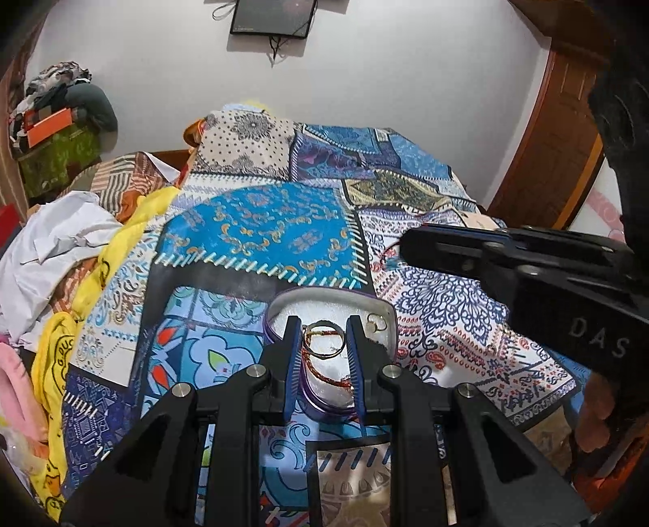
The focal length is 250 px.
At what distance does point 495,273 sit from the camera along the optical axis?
75 millimetres

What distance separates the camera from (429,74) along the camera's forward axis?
1.135 m

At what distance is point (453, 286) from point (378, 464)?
0.553ft

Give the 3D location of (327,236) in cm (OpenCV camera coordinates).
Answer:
(0.2, -2.8, 28.3)

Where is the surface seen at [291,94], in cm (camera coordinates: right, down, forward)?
(-18.6, -92.3, 114.9)

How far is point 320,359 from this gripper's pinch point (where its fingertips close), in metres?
0.040

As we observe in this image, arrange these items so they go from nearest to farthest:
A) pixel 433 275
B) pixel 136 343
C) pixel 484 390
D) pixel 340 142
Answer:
pixel 484 390 < pixel 136 343 < pixel 433 275 < pixel 340 142

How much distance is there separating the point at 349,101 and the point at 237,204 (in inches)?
51.80

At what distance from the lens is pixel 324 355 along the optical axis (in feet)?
0.525

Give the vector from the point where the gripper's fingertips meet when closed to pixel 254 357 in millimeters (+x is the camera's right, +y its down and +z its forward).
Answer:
(-52, 36, 39)

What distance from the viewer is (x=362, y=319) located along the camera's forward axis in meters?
0.191

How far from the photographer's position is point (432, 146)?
1.533m

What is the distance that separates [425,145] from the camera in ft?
5.000

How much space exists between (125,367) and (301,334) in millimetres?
179

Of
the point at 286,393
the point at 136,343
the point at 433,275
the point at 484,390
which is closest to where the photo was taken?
the point at 286,393

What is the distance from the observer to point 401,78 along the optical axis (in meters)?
1.152

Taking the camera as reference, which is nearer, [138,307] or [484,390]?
[484,390]

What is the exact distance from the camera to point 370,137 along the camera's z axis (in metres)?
0.761

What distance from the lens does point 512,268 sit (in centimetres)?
6.6

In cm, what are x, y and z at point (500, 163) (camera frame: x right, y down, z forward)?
(158.4, -88.2, 171.7)

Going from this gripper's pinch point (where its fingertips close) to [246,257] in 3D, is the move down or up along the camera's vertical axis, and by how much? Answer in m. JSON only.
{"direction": "up", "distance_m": 0.039}

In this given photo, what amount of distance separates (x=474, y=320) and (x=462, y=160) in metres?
1.949

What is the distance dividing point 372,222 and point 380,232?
16 millimetres

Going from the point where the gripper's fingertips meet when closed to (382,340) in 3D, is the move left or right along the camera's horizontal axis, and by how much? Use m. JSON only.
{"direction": "right", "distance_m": 0.043}

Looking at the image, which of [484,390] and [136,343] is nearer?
[484,390]

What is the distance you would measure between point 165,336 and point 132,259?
0.100m

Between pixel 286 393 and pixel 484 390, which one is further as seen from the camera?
pixel 484 390
